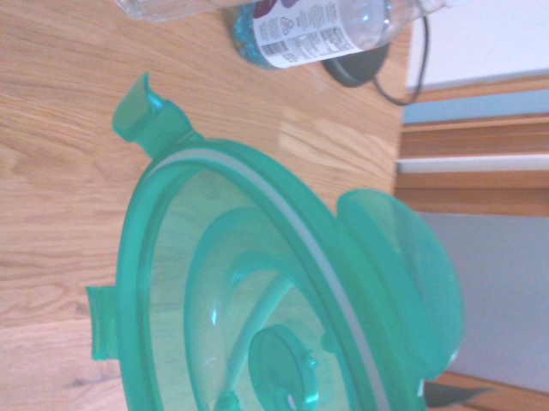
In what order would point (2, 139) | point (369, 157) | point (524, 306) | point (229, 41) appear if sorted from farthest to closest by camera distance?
point (524, 306) > point (369, 157) > point (229, 41) > point (2, 139)

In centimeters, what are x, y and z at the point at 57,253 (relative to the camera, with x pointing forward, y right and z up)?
(37.1, -15.4, -3.8)

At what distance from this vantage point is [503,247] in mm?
1601

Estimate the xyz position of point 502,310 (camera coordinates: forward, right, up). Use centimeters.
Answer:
(157.4, 67.9, -33.0)

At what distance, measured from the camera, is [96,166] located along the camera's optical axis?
39.0 cm

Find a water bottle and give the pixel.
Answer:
(322, 26)

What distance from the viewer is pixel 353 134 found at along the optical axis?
0.651m

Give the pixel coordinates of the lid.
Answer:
[256, 292]

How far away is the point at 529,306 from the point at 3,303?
1.511m

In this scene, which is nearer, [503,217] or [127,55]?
[127,55]

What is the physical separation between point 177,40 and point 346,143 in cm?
27.1

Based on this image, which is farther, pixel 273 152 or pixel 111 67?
pixel 273 152

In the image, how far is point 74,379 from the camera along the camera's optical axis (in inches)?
15.24

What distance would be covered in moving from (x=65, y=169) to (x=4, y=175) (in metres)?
0.041

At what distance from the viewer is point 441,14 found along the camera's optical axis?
1062mm

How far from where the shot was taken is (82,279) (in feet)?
1.268

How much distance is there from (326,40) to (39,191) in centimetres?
24.1

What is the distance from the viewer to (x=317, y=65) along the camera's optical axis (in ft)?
1.911

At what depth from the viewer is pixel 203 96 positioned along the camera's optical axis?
462 millimetres
